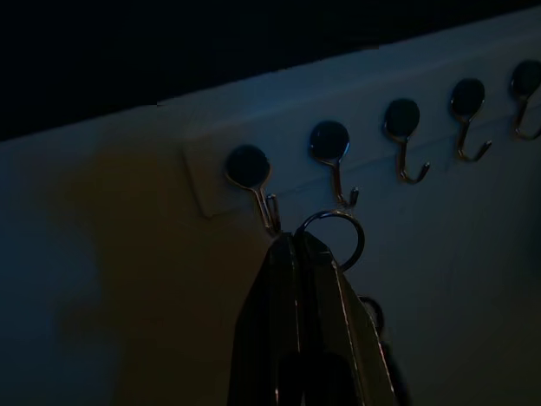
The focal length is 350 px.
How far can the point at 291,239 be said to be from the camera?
0.107 meters

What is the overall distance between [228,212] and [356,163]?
0.066m

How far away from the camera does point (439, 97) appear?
17.3 centimetres

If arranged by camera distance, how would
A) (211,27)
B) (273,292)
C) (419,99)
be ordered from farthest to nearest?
(419,99) → (211,27) → (273,292)

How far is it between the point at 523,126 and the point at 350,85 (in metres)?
0.112

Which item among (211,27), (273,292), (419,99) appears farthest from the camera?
(419,99)

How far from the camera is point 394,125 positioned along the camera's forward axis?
16.6cm

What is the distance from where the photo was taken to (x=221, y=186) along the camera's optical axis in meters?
0.149

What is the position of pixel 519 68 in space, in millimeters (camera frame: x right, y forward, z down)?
(130, 182, -71)

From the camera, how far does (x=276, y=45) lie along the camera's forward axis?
0.483 ft

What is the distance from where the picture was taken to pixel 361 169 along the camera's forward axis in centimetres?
17.0

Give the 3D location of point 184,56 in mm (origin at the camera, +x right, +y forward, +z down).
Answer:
(-34, 138, -58)

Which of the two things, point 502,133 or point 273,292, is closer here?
point 273,292

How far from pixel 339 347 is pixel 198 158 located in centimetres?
10.0

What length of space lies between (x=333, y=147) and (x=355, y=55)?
0.043 metres

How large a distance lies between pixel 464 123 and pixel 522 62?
0.045 meters

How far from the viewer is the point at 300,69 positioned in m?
0.152

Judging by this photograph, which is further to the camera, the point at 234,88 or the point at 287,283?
the point at 234,88

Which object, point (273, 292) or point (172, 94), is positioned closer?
point (273, 292)

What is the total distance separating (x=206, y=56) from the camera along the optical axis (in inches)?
5.53

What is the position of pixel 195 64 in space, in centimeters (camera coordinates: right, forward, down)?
(-3.0, 14.0, -5.5)

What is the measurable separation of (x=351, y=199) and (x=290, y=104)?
0.055 metres

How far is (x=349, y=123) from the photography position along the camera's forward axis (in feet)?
0.530
